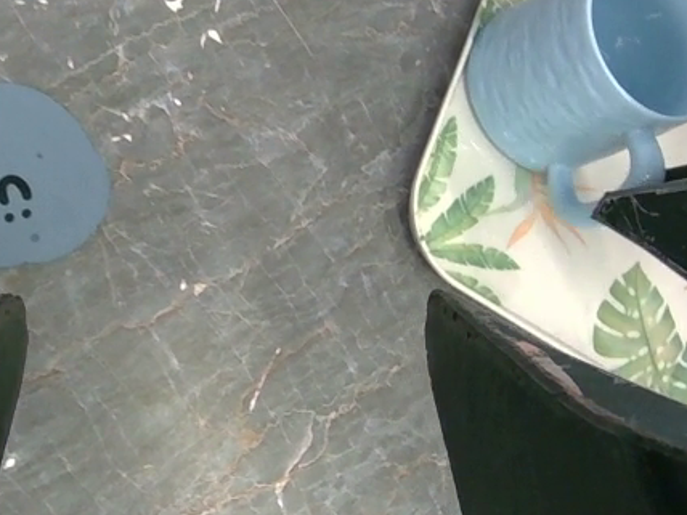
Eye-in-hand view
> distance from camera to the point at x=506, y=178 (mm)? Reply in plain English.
415 mm.
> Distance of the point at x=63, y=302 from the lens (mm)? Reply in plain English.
I'd estimate 290 mm.
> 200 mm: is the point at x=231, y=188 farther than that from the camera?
Yes
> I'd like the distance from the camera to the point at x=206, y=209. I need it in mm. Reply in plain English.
328 mm from the camera.
